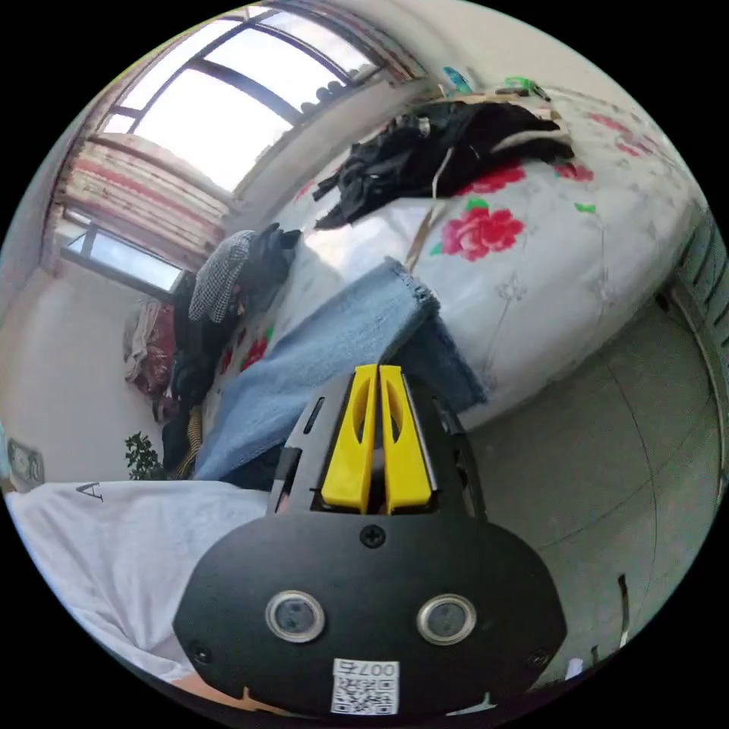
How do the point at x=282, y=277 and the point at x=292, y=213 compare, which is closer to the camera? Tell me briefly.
The point at x=282, y=277, I think.
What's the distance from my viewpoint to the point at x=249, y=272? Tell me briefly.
It's about 66.2 centimeters away.
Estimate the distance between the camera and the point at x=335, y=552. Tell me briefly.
Close to 4.1 centimeters.
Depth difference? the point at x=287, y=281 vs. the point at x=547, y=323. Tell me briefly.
Something like 51.5 centimeters.
